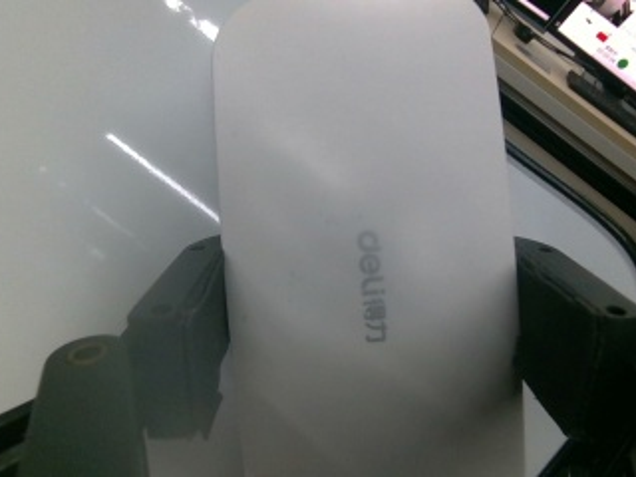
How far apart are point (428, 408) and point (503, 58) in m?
1.417

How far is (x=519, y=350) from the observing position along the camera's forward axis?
86 millimetres

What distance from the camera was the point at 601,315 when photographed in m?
0.066

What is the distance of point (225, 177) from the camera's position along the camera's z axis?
8.8cm

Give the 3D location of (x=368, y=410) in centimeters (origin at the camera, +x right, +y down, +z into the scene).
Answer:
(1.0, 3.4, 8.6)

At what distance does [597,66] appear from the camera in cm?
146.7

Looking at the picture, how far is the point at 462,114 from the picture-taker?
0.291ft

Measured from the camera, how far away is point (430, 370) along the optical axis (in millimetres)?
85

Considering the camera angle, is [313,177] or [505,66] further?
[505,66]

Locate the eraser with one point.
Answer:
[364, 247]

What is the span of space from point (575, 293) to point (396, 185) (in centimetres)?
3.7

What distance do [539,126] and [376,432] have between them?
3.247 ft

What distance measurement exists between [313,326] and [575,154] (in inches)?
39.81

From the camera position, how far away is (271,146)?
8.8 centimetres

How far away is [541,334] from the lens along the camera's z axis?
0.259 feet

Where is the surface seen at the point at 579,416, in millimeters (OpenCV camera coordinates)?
(43, 29, 69)

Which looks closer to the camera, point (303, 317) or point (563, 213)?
point (303, 317)
